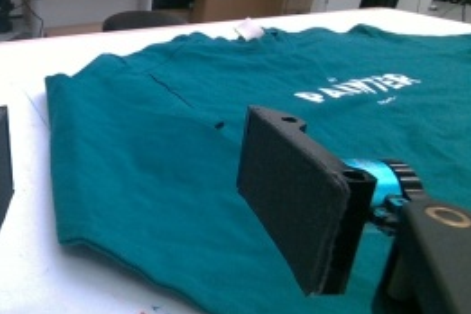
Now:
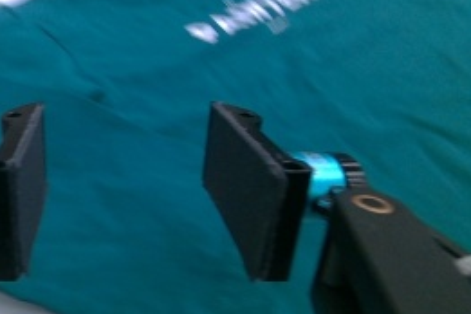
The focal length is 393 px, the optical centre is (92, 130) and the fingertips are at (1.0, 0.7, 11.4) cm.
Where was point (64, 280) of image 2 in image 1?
[201, 278]
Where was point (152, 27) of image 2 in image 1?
[257, 89]
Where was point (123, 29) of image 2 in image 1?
[228, 86]
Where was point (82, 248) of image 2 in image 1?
[215, 252]
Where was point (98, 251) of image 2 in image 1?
[232, 258]
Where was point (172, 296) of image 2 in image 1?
[324, 312]
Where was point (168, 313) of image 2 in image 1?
out of view
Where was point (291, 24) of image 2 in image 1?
[402, 102]
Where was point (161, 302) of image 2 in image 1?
out of view
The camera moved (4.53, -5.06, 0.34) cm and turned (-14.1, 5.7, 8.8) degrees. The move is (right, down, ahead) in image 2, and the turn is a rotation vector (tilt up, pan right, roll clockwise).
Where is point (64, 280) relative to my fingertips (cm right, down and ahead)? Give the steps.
Match in image 1: (201, 278)
Lens distortion: small
Without the rotation = (201, 278) rotated by (14.1, -5.7, -8.8) degrees = (168, 159)
Parallax in y = 159 - 280 = -121 px
Pixels from centre = 159 - 130 = 29 px
Depth = (focal length × move down - pixels from centre × move ahead) / parallax = (393 × (-5.06) - 29 × 0.34) / (-121) = (-1988.58 - 9.86) / (-121) = -1998.44 / (-121) = 16.5 cm
Right of the camera = (x - centre x) × depth / focal length = (64 - 92) × 16.5 / 393 = -1.2 cm
Down from the camera = (y - centre y) × depth / focal length = (280 - 130) × 16.5 / 393 = 6.3 cm
Offset = (right, down, depth) - fingertips = (-1.2, 6.3, 16.5) - (1.0, 0.7, 11.4) = (-2.2, 5.6, 5.1) cm
Would the fingertips close on that exact spot? no
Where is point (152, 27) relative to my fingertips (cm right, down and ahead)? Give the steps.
Match in image 1: (257, 89)
Lens distortion: small
Without the rotation = (257, 89) rotated by (14.1, -5.7, -8.8) degrees = (206, -33)
Parallax in y = -33 - 27 = -60 px
Pixels from centre = -33 - 130 = -163 px
Depth = (focal length × move down - pixels from centre × move ahead) / parallax = (393 × (-5.06) - (-163) × 0.34) / (-60) = (-1988.58 - (-55.42)) / (-60) = -1933.16 / (-60) = 32.2 cm
Right of the camera = (x - centre x) × depth / focal length = (152 - 92) × 32.2 / 393 = 4.9 cm
Down from the camera = (y - centre y) × depth / focal length = (27 - 130) × 32.2 / 393 = -8.4 cm
Offset = (right, down, depth) - fingertips = (4.9, -8.4, 32.2) - (1.0, 0.7, 11.4) = (3.9, -9.1, 20.8) cm
Would the fingertips close on that exact spot? no
